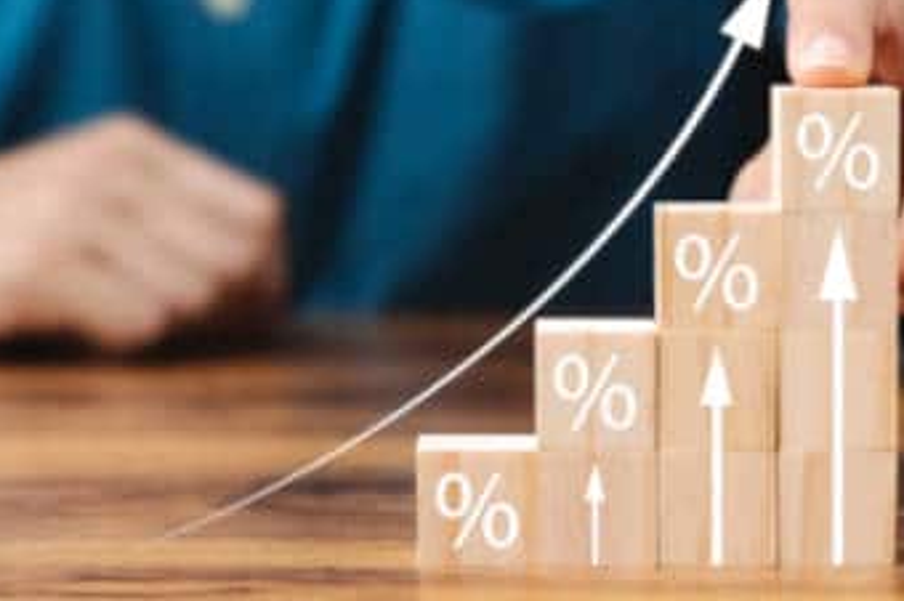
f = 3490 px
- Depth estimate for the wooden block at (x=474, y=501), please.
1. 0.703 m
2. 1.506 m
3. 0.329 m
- 1
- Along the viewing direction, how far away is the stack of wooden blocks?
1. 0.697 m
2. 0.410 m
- 1
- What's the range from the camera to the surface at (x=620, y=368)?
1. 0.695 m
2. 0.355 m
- 1
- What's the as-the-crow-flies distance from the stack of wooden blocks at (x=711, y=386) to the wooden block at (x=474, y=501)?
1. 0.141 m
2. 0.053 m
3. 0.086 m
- 2
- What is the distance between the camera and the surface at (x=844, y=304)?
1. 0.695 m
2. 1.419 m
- 1
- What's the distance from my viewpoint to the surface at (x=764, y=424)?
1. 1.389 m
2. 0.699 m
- 2
